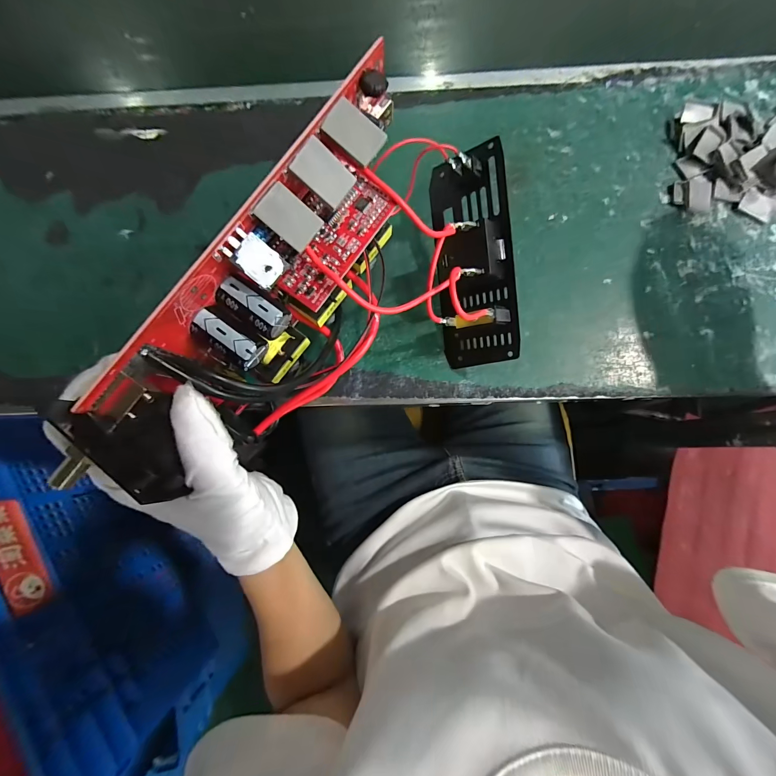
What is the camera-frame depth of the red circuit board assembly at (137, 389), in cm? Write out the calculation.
Opposite edges: (390, 107), (55, 489)
Actual size parallel to the image plane ≈ 26.8 cm
Size in the image = √((390 - 55)² + (489 - 107)²) = 508 px
Focal length ≈ 340 px
Distance from the camera = focal length × actual size / size in the image = 340 × 26.8 / 508 = 17.9 cm
